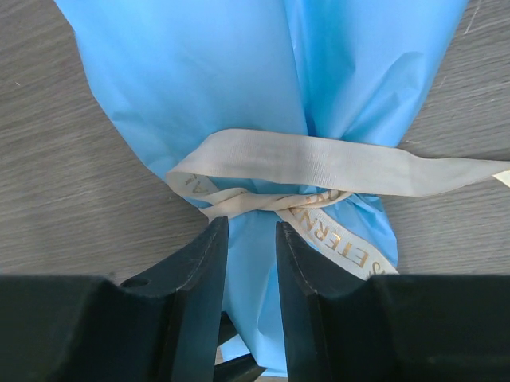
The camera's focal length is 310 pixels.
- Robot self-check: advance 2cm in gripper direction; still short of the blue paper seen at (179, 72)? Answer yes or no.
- yes
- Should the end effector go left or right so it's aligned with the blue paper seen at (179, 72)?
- left
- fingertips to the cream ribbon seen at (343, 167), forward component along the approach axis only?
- 3cm
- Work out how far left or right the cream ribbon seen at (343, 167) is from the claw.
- 5cm right
